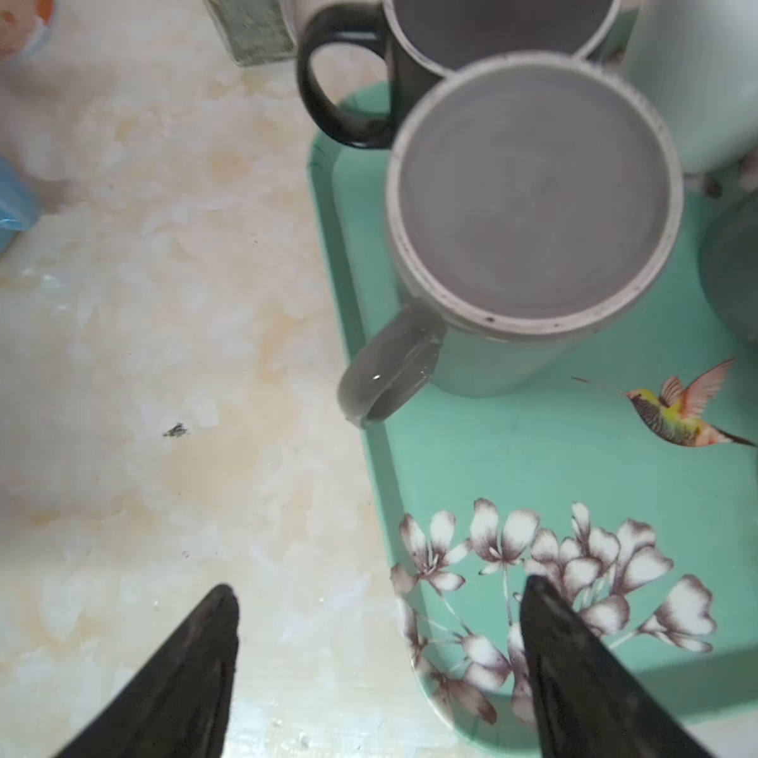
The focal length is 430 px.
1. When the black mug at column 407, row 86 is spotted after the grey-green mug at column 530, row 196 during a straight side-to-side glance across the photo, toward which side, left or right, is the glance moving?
left
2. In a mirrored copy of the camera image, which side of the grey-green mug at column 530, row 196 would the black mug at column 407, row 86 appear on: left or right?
right
